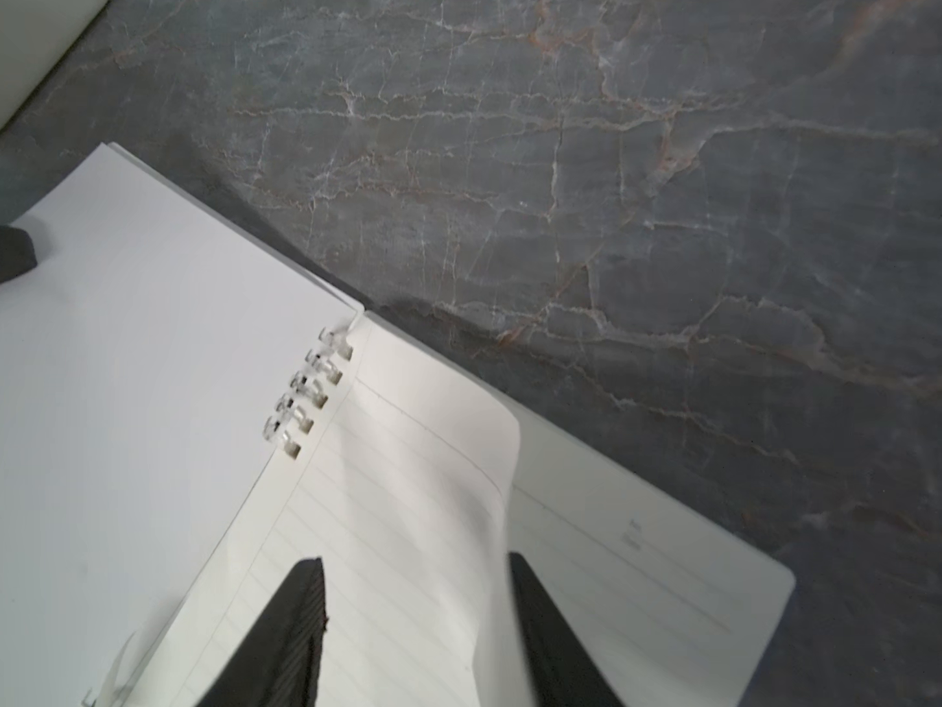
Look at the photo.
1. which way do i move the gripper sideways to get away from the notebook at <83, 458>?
right
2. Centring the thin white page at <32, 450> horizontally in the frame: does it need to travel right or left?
right
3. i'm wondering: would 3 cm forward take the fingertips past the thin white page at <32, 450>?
no
